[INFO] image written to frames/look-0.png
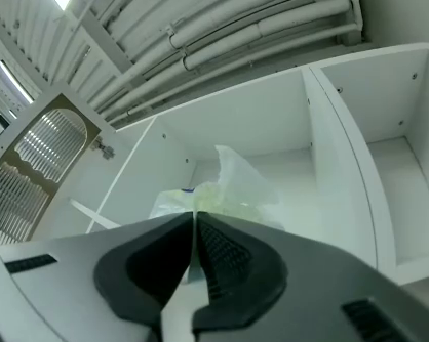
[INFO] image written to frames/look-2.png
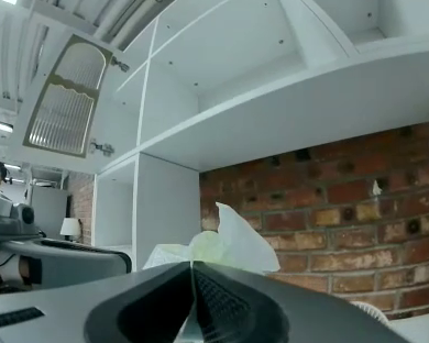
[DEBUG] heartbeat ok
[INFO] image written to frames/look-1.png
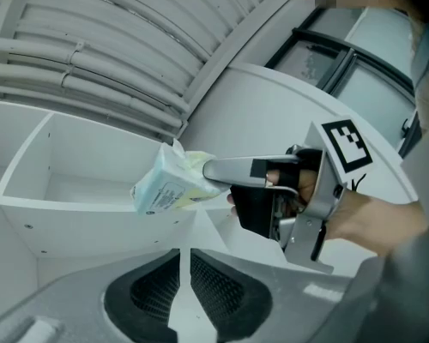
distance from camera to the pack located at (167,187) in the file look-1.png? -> That's 4.9 inches.
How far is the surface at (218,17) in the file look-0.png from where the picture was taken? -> Approximately 20.9 inches.
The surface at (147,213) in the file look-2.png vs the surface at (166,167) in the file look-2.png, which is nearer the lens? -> the surface at (147,213) in the file look-2.png
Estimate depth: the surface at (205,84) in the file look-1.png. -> Roughly 47.3 inches from the viewpoint.
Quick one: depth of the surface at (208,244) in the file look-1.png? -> About 11.6 inches from the camera.
